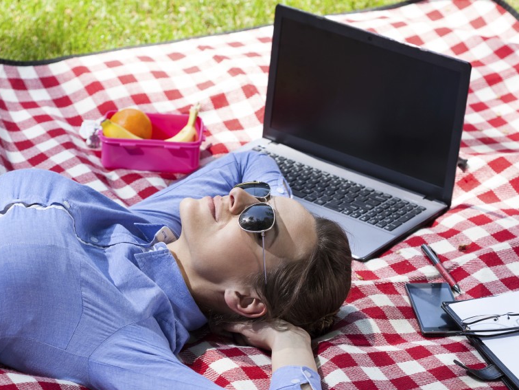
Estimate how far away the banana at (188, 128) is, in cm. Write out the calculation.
Edges: (197, 104), (168, 142)
Real size parallel to the image plane ≈ 21.9 cm
Size in pixels = √((197 − 168)² + (142 − 104)²) = 48 px
Focal length ≈ 760 px
Distance = focal length × real size / size in pixels = 760 × 21.9 / 48 = 346.8 cm
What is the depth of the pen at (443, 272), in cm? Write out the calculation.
Edges: (422, 244), (461, 293)
Real size parallel to the image plane ≈ 23.5 cm
Size in pixels = √((461 − 422)² + (293 − 244)²) = 63 px
Distance = focal length × real size / size in pixels = 760 × 23.5 / 63 = 283.5 cm
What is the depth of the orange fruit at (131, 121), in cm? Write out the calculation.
Edges: (113, 114), (151, 138)
Real size parallel to the image plane ≈ 20.3 cm
Size in pixels = √((151 − 113)² + (138 − 114)²) = 45 px
Distance = focal length × real size / size in pixels = 760 × 20.3 / 45 = 342.8 cm
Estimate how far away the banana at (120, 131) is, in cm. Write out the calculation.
Edges: (104, 120), (141, 139)
Real size parallel to the image plane ≈ 18.5 cm
Size in pixels = √((141 − 104)² + (139 − 120)²) = 42 px
Distance = focal length × real size / size in pixels = 760 × 18.5 / 42 = 334.8 cm
